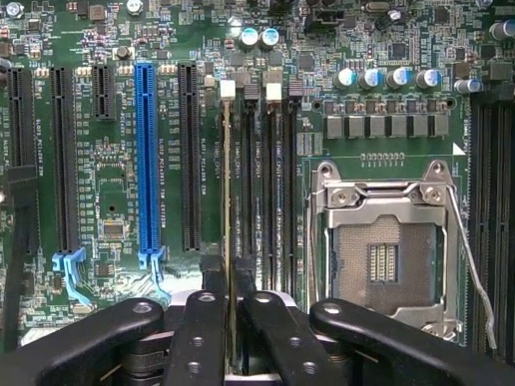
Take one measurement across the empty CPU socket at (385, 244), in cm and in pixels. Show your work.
Physical size ≈ 7.4 cm
Opposite edges: (311, 244), (458, 244)
Size in pixels = 458 − 311 = 147 px
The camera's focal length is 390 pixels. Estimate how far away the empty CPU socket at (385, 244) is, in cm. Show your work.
Distance = focal length × physical size / size in pixels = 390 × 7.4 / 147 = 19.6 cm
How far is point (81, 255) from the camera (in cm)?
19.4
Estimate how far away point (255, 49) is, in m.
0.19
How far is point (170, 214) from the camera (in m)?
0.20
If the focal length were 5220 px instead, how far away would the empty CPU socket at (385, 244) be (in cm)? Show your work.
Distance = focal length × physical size / size in pixels = 5220 × 7.4 / 147 = 262.8 cm
